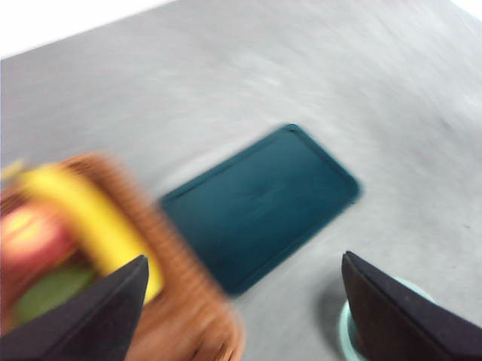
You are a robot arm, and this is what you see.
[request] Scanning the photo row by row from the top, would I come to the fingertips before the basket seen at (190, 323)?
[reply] yes
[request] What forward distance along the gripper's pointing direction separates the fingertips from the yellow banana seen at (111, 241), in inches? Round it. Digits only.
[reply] 9
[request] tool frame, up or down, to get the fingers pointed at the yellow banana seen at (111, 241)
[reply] down
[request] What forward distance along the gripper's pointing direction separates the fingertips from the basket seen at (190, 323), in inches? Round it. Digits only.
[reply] 7
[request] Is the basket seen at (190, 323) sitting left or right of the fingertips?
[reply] left
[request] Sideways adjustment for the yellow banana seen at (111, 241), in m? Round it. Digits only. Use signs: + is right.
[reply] -0.15
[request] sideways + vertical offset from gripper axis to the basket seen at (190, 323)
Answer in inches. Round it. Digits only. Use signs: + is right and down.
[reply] -2, 8
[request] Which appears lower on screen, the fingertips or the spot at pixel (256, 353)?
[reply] the spot at pixel (256, 353)
